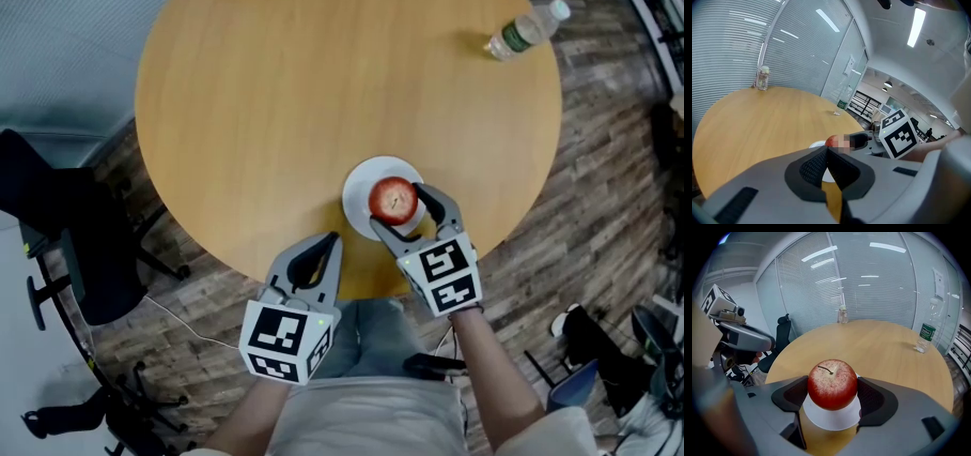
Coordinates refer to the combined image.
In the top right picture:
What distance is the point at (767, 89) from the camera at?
47.7 centimeters
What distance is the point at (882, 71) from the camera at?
240.0 centimeters
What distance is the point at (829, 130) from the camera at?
37.7 centimeters
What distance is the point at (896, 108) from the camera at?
413.2 centimeters
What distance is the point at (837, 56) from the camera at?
119.1 centimeters
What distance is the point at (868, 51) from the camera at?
198.8 centimeters
